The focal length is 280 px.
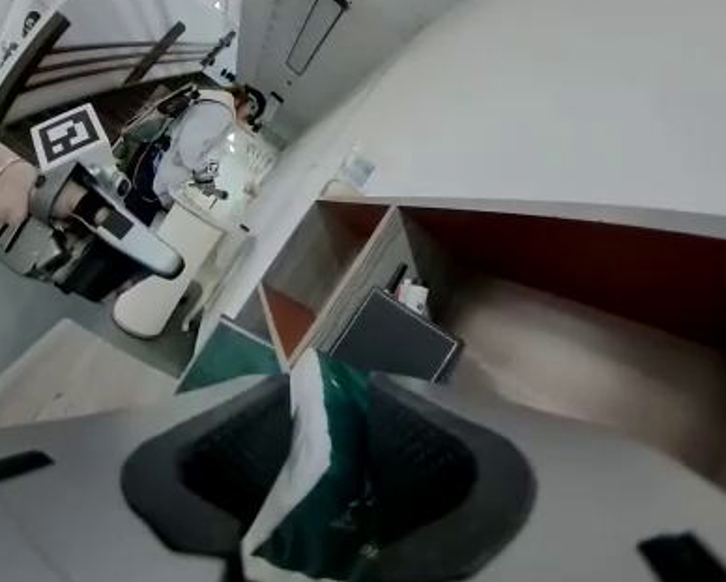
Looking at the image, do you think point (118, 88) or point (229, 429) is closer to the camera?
point (229, 429)

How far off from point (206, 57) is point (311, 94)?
12.271 feet

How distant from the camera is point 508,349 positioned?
0.878 ft

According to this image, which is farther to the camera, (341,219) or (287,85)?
(287,85)

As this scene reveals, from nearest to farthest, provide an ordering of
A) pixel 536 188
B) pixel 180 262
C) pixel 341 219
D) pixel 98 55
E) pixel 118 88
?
pixel 180 262, pixel 536 188, pixel 341 219, pixel 98 55, pixel 118 88

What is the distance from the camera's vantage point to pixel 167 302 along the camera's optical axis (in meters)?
1.326

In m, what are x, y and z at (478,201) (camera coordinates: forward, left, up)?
(0.204, -0.089, 0.066)

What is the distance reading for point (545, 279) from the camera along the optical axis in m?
0.233

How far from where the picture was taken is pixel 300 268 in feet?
1.909

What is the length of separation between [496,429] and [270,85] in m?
4.675

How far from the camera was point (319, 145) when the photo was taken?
5.966ft

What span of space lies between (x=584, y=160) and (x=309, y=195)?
1.110 meters

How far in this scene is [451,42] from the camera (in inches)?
33.89

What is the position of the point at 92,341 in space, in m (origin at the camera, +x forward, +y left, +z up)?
(0.480, 0.599, -0.143)

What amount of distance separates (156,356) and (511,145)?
1642 millimetres

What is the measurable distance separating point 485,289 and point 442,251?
0.065 metres

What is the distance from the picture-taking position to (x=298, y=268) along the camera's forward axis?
1.903 ft

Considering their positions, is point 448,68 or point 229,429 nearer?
point 229,429

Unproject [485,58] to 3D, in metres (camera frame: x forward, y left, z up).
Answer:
(0.580, -0.351, 0.599)

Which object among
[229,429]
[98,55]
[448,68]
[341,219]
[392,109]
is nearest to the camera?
[229,429]

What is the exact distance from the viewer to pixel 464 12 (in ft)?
3.155

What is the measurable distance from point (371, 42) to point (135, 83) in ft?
12.468

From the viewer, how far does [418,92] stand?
0.846 meters
